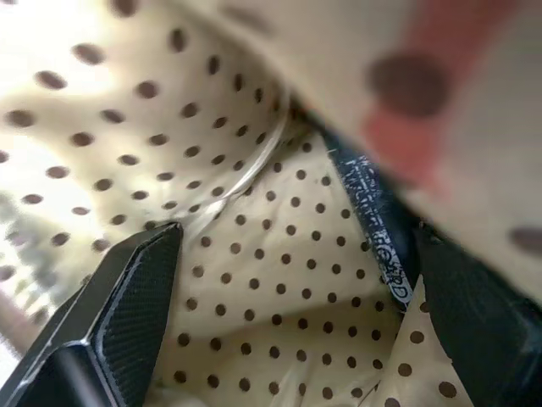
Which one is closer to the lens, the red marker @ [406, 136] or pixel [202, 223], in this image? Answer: the red marker @ [406, 136]
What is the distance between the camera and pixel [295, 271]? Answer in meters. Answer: 0.110 meters
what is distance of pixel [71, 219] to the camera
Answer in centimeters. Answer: 8.7 centimeters
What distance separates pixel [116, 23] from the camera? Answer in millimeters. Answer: 60 millimeters
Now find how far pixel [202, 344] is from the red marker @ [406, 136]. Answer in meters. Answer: 0.078 meters
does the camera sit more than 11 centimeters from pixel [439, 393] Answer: no
